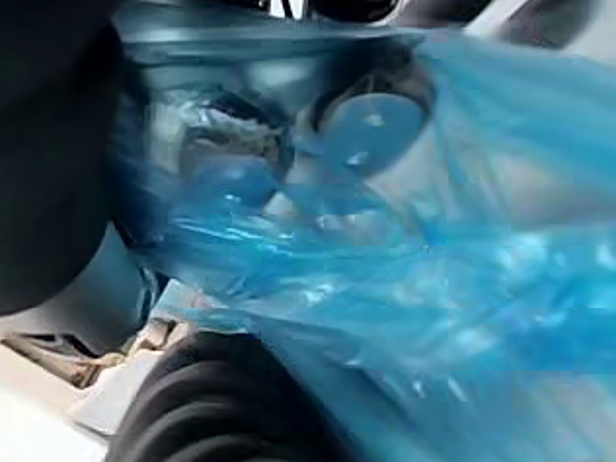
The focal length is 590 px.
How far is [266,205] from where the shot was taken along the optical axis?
0.112 metres

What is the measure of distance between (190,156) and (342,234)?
0.140ft

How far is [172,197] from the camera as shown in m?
0.101

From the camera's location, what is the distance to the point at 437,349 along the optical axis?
16.3cm

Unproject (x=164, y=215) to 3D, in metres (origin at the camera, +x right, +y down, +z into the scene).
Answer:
(-0.025, -0.002, 0.101)

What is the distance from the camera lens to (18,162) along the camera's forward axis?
0.058 metres

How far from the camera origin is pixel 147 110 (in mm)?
97

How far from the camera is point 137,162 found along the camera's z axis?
0.098 metres

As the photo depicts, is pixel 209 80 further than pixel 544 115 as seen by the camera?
No

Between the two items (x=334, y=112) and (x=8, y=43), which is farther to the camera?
(x=334, y=112)

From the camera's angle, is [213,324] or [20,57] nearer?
[20,57]

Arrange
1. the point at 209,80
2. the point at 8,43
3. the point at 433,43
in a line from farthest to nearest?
the point at 433,43
the point at 209,80
the point at 8,43

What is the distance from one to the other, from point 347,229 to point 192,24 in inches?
2.24

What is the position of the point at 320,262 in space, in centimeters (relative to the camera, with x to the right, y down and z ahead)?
(0.2, 0.7, 13.0)

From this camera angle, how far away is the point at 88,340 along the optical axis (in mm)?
101

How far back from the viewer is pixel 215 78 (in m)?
0.098

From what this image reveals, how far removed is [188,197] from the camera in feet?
0.336

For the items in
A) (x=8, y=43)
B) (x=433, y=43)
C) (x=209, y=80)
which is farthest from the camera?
(x=433, y=43)

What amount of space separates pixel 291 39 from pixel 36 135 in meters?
0.054

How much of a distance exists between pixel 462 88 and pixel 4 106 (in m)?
0.146

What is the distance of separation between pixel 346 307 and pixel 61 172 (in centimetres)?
8.7

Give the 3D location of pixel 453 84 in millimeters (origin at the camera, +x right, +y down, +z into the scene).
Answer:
(39, -41, 172)
